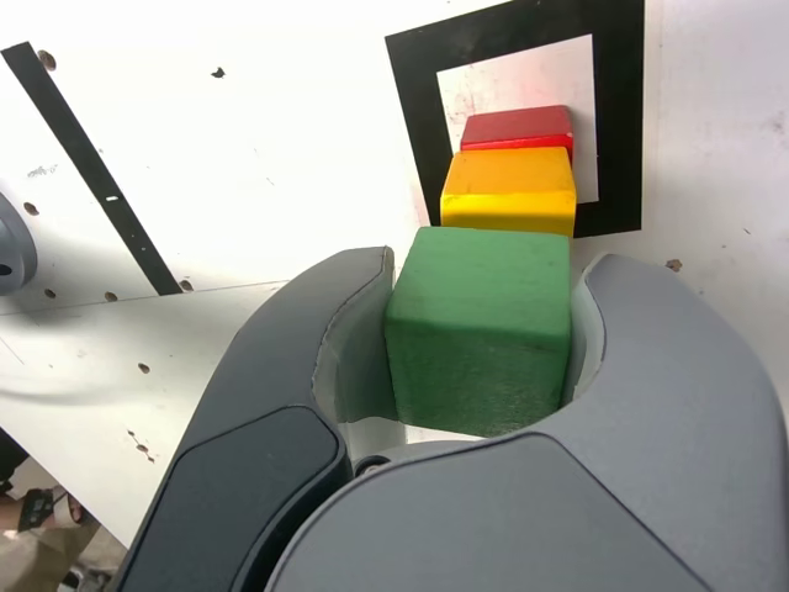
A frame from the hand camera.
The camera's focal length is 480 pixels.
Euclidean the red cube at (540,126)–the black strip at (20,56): 25 centimetres
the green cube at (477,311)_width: 4 centimetres
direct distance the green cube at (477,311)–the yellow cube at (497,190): 6 centimetres
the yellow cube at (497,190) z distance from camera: 15 centimetres
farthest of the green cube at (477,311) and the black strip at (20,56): the black strip
